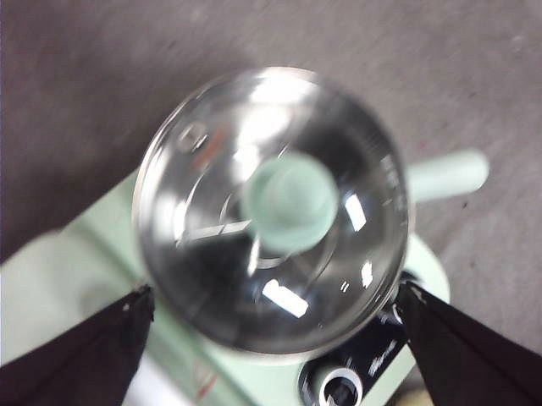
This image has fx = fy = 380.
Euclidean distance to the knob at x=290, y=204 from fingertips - 5.9 centimeters
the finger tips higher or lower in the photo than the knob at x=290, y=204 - lower
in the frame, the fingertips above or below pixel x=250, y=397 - above
